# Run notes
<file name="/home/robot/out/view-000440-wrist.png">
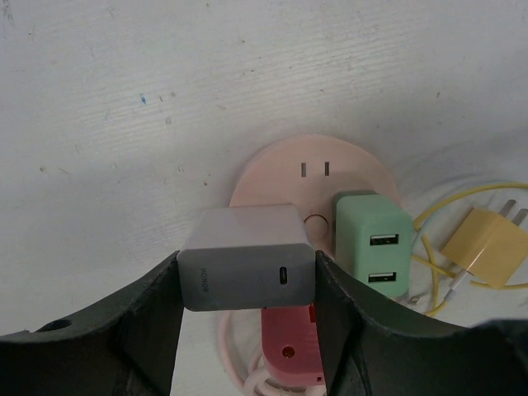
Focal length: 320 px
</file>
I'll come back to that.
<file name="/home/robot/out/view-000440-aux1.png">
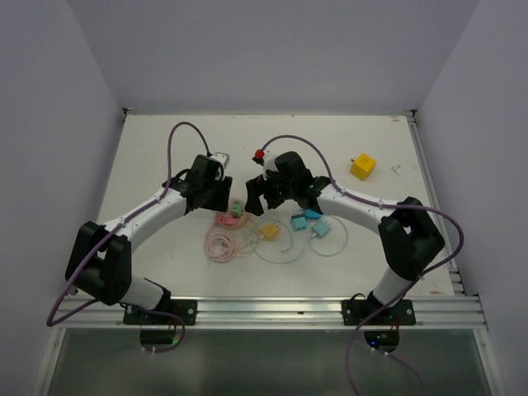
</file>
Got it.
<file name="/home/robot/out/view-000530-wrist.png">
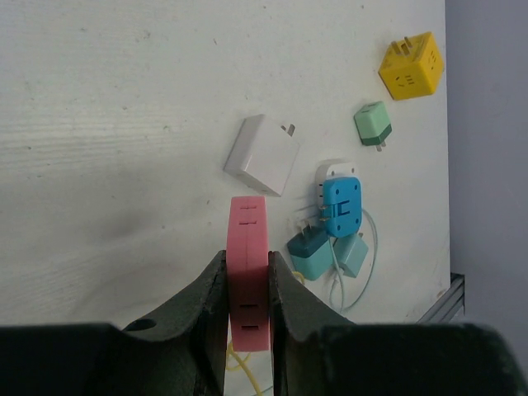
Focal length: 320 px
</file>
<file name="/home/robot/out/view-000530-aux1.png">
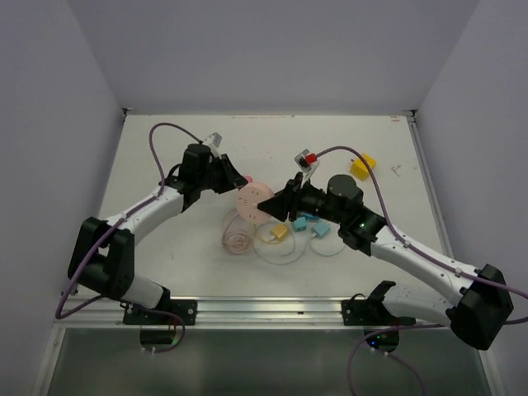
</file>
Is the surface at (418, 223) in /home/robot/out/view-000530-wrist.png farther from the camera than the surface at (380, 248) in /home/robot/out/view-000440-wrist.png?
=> yes
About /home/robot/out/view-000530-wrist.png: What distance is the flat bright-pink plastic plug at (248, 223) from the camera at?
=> about 13.9 cm
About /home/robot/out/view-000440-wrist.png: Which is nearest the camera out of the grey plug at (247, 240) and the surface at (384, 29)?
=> the grey plug at (247, 240)
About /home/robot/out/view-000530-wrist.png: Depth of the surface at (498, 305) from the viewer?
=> about 68.3 cm
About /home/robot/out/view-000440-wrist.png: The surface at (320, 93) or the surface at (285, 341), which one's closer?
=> the surface at (285, 341)
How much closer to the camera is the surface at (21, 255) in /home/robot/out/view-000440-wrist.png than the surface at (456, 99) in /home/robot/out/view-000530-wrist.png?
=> 44.7 cm
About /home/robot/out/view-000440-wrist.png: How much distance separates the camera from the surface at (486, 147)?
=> about 21.9 cm
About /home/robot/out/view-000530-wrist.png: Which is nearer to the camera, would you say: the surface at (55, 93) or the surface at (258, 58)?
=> the surface at (55, 93)
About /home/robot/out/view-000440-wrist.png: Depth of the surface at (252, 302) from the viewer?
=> about 12.3 cm
